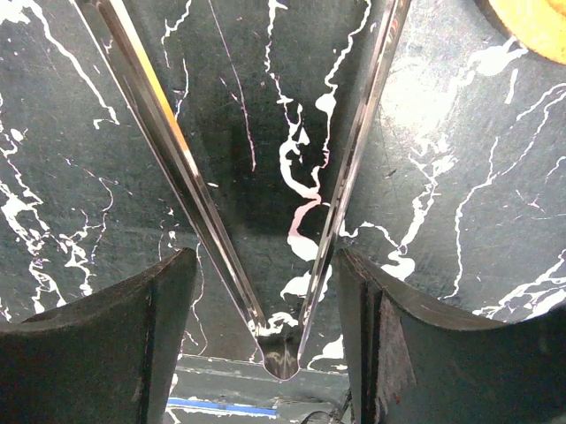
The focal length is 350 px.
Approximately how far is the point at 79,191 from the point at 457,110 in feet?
0.519

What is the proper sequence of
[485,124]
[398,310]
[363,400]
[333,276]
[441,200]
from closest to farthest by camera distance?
[398,310], [363,400], [485,124], [441,200], [333,276]

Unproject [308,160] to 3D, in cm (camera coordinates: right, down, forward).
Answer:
(1.0, -2.2, 13.9)

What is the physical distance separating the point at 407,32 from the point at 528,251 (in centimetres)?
11.8

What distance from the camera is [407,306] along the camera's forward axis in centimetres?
8.2

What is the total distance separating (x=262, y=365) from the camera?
23.3cm

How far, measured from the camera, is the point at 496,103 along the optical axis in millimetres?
122

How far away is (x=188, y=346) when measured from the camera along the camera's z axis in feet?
0.725

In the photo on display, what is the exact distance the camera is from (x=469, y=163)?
0.136 metres

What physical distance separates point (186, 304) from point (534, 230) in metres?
0.154

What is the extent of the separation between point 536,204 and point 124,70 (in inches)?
6.75

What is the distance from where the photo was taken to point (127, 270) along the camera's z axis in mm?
181

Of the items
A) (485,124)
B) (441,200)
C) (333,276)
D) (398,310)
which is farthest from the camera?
(333,276)

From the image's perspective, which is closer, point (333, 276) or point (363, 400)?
point (363, 400)

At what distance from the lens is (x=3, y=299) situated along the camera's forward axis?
0.659ft

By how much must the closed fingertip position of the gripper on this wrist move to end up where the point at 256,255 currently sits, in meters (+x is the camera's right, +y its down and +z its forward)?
(-0.005, 0.003, 0.022)

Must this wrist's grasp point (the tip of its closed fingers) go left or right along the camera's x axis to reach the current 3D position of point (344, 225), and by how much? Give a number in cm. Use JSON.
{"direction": "right", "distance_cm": 3.6}

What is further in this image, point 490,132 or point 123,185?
point 123,185

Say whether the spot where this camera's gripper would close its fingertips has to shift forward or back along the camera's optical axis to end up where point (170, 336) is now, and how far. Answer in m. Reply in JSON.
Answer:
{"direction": "back", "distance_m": 0.036}

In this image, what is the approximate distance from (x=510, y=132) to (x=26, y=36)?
0.570ft

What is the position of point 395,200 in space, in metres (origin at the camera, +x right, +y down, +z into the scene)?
(0.048, -0.007, 0.148)

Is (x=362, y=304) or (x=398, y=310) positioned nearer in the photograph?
(x=398, y=310)

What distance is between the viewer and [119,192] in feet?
0.499

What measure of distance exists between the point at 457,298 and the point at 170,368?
0.481ft

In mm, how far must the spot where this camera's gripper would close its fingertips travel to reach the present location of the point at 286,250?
21

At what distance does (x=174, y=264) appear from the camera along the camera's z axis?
120 mm

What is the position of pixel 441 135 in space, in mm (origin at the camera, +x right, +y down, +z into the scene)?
(59, -30, 130)
